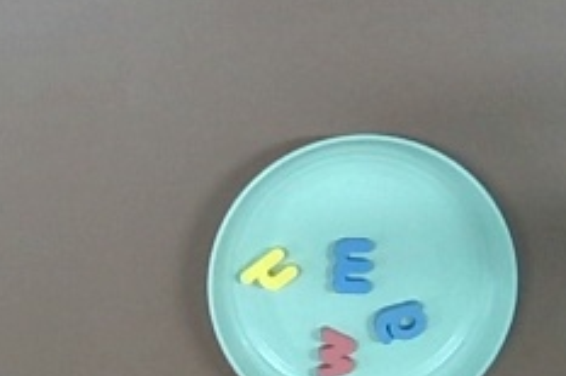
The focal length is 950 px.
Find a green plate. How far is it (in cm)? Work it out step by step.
Pixel: (363, 328)
Opposite edges: (210, 283), (516, 283)
Size in pixels = 516 - 210 = 306 px
Real size ≈ 19.8 cm
Depth = focal length × real size / size in pixels = 950 × 19.8 / 306 = 61.5 cm
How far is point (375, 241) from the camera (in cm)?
62.4
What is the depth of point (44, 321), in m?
0.638
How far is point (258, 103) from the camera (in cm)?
61.6
